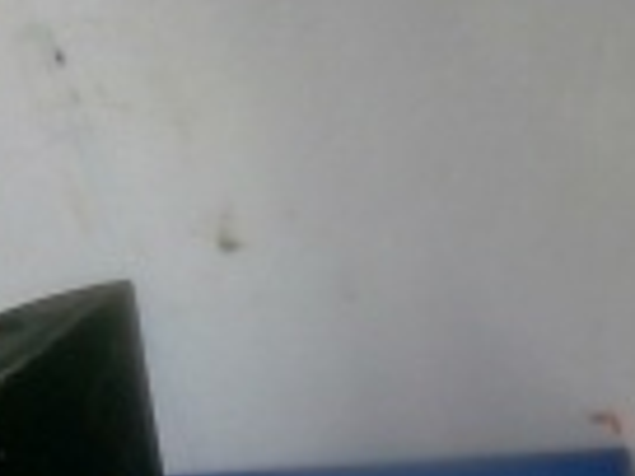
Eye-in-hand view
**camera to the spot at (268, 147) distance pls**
It's roughly 32.7 centimetres from the lens.

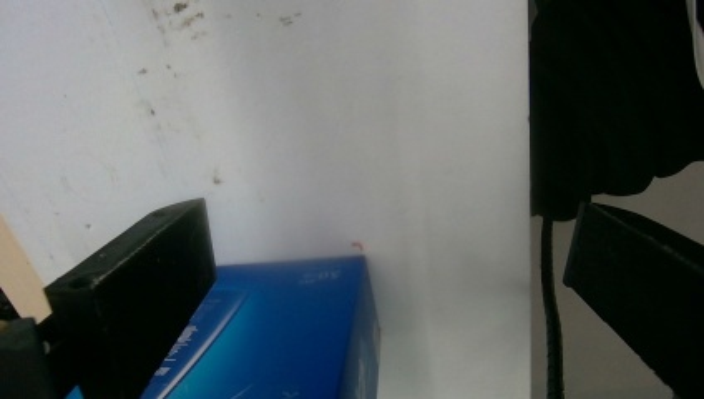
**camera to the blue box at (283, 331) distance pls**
It's roughly 25.0 centimetres from the lens.

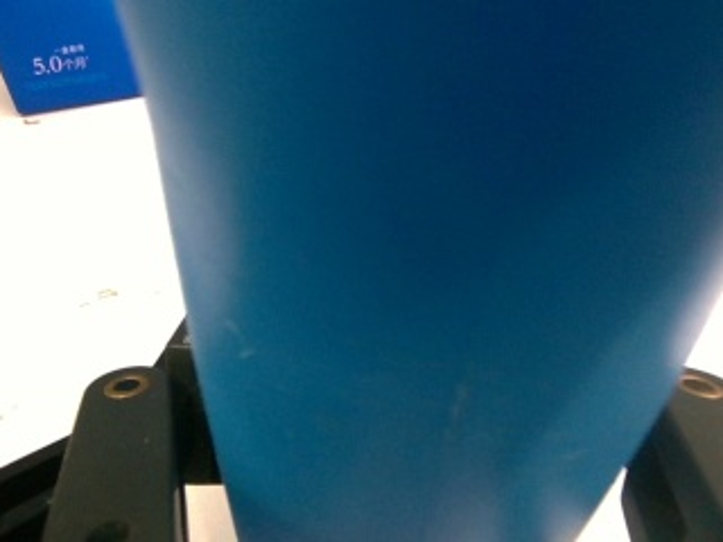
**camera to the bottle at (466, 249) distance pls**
It's roughly 4.2 centimetres from the lens.

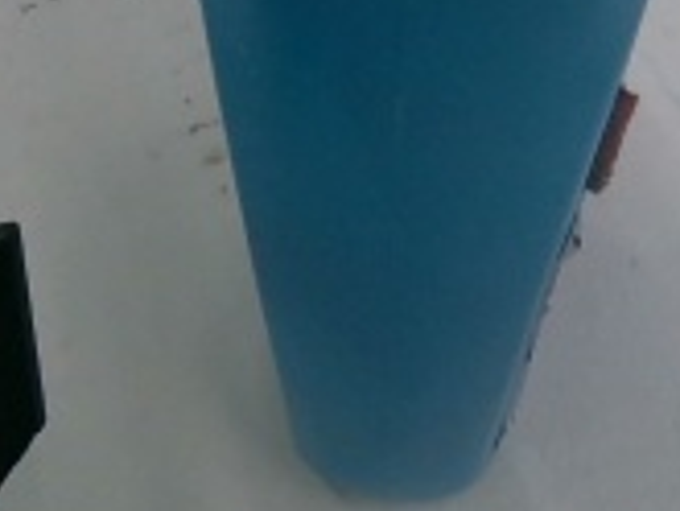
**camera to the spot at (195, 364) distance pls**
It's roughly 20.0 centimetres from the lens.

